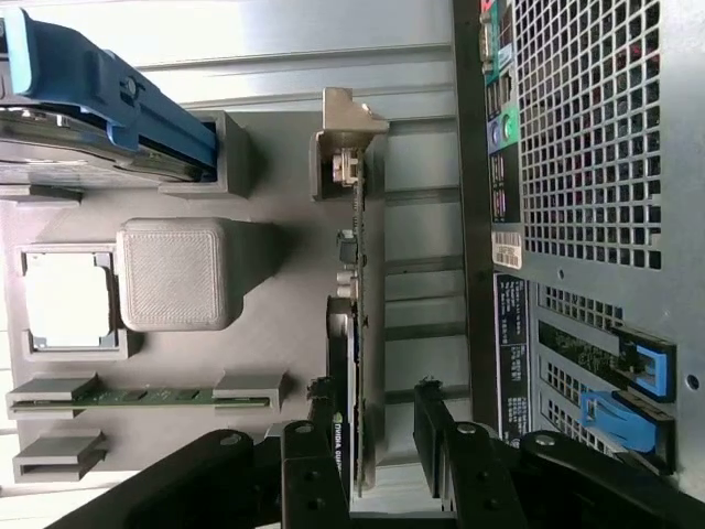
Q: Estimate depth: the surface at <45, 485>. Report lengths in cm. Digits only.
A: 26.9
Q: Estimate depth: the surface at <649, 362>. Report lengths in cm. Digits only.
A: 11.6
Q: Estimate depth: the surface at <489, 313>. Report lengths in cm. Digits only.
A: 24.3
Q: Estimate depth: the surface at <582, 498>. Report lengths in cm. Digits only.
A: 8.9
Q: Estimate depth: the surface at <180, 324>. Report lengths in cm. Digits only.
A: 11.0
